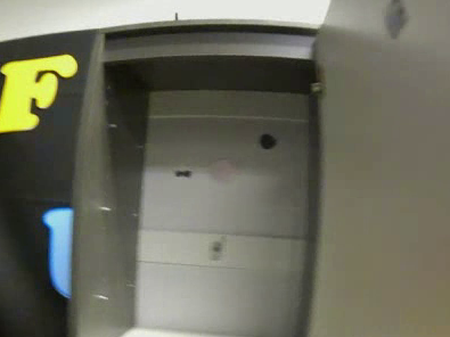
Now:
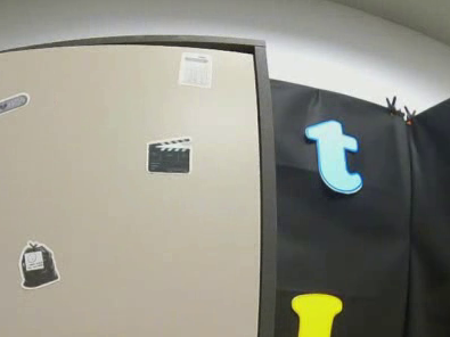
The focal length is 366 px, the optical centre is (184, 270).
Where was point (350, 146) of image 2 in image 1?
hidden
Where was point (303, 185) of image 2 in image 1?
hidden
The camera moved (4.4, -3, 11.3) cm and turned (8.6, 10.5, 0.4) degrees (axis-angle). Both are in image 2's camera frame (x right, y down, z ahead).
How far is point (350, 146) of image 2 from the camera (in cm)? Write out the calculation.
In image 1: hidden, so can't triangulate
Depth by eye ≈ 92.4 cm
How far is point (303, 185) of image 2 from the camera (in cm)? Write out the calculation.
In image 1: hidden, so can't triangulate
Depth by eye ≈ 90.1 cm
